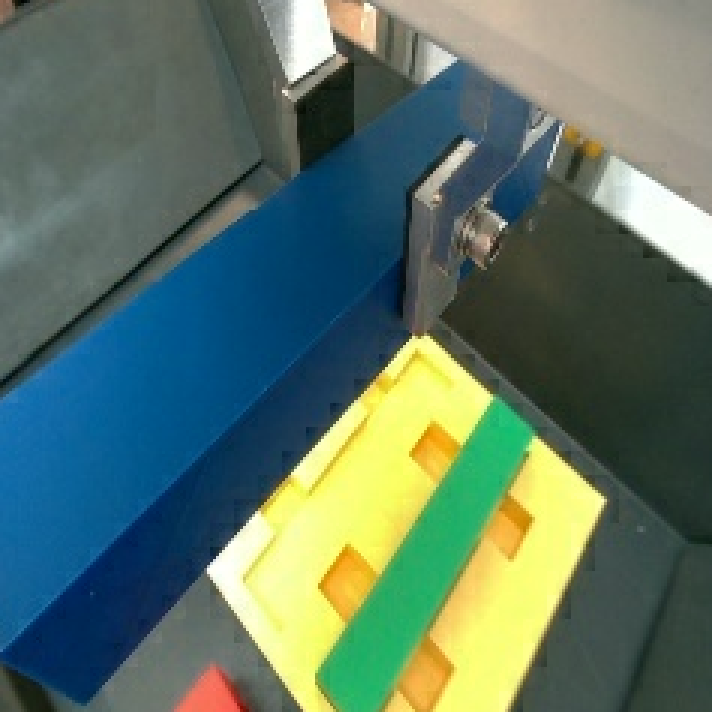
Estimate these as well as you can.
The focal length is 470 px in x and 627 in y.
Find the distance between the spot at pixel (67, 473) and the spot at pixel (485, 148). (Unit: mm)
108
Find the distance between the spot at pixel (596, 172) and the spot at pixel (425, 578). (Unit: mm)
338
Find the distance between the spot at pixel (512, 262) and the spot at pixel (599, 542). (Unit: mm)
194
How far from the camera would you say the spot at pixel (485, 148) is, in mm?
116
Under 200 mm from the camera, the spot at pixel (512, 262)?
No
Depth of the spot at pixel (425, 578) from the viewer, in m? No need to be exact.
0.30
